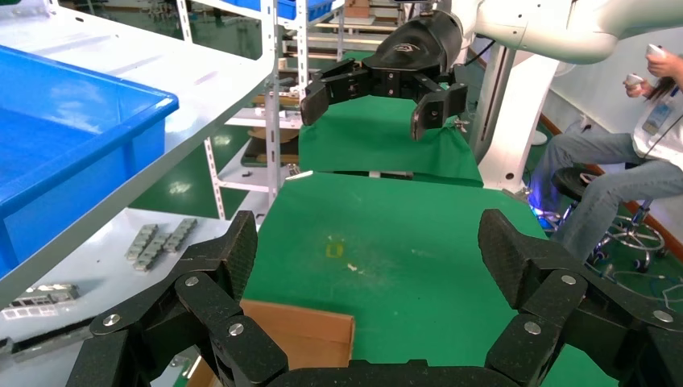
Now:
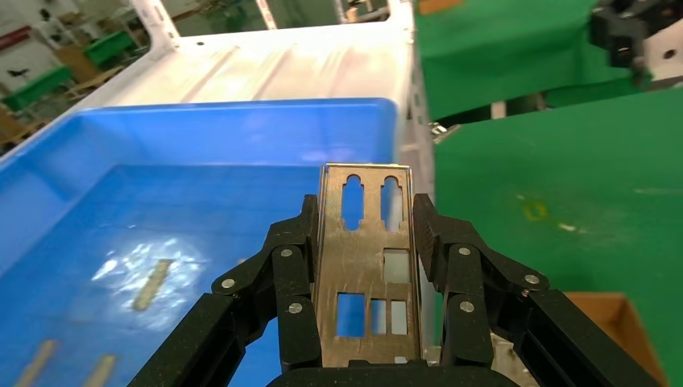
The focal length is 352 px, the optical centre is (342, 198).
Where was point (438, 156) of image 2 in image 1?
[282, 191]
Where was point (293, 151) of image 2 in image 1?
[88, 119]
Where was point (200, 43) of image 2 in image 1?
[79, 18]
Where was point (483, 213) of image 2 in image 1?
[294, 243]
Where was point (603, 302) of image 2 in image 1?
[336, 321]
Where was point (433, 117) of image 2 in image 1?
[315, 168]
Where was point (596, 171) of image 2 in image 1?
[392, 231]
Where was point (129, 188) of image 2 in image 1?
out of view
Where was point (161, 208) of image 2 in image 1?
out of view
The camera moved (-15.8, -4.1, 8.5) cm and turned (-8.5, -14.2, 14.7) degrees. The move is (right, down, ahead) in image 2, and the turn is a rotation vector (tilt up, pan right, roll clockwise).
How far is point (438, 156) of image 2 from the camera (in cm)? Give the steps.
Match in image 1: (282, 191)
Lens distortion: small
Without the rotation = (282, 191) rotated by (8.5, 14.2, -14.7) degrees = (362, 143)
Parallax in x = 362 - 438 = -76 px
Pixels from centre = 362 - 342 = 20 px
Depth = (focal length · move right - pixels from centre · move ahead) / parallax = (352 · (-15.8) - 20 · 8.5) / (-76) = (-5561.6 - 170) / (-76) = -5731.6 / (-76) = 75.4 cm
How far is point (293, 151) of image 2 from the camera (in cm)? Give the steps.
Match in image 1: (88, 119)
Lens distortion: small
Without the rotation = (88, 119) rotated by (8.5, 14.2, -14.7) degrees = (181, 128)
Parallax in x = 181 - 293 = -112 px
Pixels from centre = 181 - 342 = -161 px
Depth = (focal length · move right - pixels from centre · move ahead) / parallax = (352 · (-15.8) - (-161) · 8.5) / (-112) = (-5561.6 - (-1368.5)) / (-112) = -4193.1 / (-112) = 37.4 cm
